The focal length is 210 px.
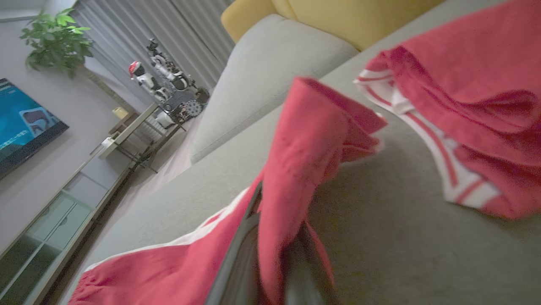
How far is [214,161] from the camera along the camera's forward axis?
0.359 meters

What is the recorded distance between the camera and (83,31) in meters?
2.560

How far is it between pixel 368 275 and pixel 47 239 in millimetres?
2347

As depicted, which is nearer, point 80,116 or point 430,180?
point 430,180

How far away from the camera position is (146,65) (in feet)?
10.693

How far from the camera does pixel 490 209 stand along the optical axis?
0.096 m

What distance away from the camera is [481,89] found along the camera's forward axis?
0.112 m

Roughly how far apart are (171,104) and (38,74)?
1.456 m

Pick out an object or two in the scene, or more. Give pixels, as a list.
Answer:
- garment (296, 148)
- TV (25, 123)

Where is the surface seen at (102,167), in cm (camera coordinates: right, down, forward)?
(-175.0, -2.2, 212.7)

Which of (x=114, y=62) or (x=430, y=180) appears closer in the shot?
(x=430, y=180)

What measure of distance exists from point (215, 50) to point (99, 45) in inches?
68.53

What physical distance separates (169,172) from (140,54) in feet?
8.226

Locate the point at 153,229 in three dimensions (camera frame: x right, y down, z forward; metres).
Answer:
(-0.180, 0.091, 0.319)

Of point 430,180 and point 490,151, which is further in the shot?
point 430,180

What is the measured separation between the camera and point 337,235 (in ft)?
0.457

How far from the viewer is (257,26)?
76.57 inches

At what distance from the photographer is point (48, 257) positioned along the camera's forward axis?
4.963 feet
